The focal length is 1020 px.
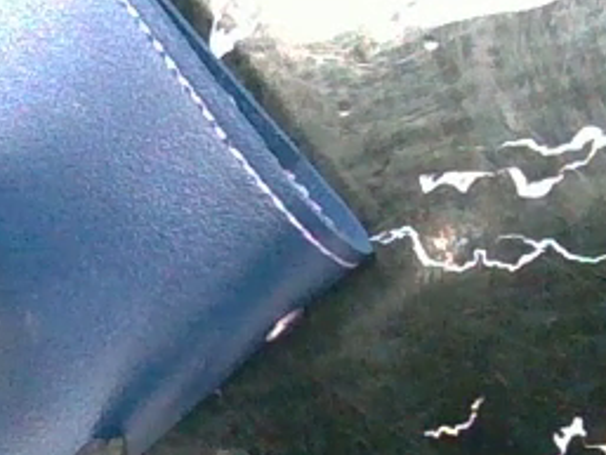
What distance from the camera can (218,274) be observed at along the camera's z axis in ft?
0.434

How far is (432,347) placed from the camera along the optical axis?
14.2 cm

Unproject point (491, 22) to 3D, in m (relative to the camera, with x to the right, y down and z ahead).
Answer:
(0.024, -0.026, 0.138)

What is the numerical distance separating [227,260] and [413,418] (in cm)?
3.6

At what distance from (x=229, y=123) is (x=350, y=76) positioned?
0.84 inches

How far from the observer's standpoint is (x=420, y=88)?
14.1cm

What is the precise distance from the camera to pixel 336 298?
146 mm

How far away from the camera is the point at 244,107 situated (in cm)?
13.9

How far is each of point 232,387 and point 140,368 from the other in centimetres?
1.9

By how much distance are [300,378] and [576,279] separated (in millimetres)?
40

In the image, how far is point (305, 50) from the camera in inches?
5.75

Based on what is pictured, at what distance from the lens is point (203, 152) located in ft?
0.433

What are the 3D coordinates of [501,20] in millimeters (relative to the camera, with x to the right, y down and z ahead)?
(25, -26, 138)

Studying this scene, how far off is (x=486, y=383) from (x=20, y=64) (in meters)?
0.077

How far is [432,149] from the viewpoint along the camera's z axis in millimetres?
141

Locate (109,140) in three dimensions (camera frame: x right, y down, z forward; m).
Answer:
(-0.026, -0.012, 0.136)

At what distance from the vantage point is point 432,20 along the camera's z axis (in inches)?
5.53
